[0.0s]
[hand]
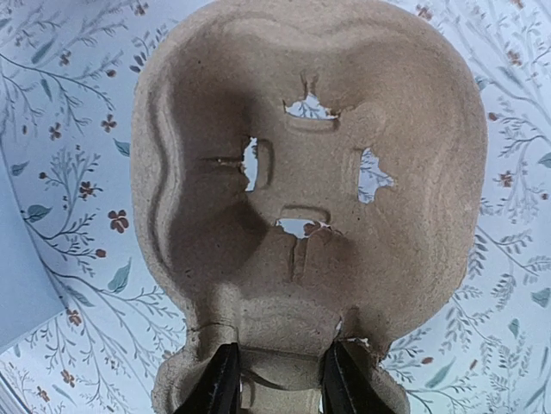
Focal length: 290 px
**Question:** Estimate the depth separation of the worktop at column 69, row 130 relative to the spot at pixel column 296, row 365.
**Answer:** 89 millimetres

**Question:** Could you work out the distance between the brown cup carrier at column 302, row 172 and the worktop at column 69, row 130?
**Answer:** 183 millimetres

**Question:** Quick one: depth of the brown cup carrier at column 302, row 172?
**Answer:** 115 millimetres

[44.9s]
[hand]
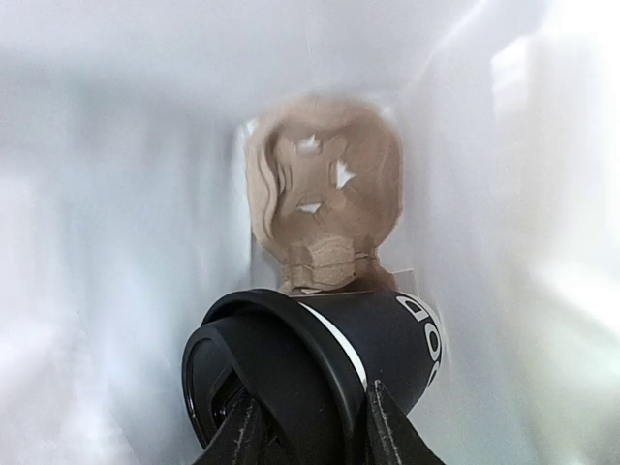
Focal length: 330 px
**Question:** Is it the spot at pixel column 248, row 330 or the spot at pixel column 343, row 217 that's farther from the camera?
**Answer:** the spot at pixel column 343, row 217

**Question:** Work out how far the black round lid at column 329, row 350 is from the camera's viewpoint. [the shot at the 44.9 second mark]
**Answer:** 93 millimetres

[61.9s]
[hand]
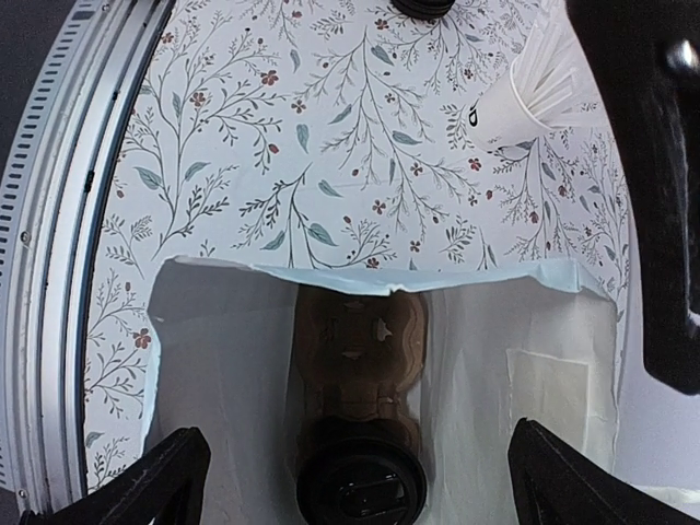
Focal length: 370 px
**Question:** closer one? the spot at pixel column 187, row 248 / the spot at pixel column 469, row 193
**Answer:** the spot at pixel column 187, row 248

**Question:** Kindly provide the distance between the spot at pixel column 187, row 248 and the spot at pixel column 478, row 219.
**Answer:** 307 millimetres

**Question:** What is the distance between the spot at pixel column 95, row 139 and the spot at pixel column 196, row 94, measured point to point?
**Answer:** 113 millimetres

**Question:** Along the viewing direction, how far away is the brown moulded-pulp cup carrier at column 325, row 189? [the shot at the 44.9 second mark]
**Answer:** 235 millimetres

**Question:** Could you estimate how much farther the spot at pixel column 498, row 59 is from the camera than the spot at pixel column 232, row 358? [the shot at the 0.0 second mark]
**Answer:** 83 millimetres

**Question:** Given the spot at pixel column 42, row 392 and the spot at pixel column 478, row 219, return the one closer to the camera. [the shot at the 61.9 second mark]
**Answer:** the spot at pixel column 42, row 392

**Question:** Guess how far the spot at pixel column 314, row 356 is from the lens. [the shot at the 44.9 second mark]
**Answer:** 93 millimetres

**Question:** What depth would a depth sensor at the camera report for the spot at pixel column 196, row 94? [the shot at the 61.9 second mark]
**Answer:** 328 millimetres

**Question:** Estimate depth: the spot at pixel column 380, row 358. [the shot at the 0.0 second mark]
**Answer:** 86 millimetres

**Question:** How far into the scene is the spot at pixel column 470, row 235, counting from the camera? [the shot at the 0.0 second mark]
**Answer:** 72 millimetres

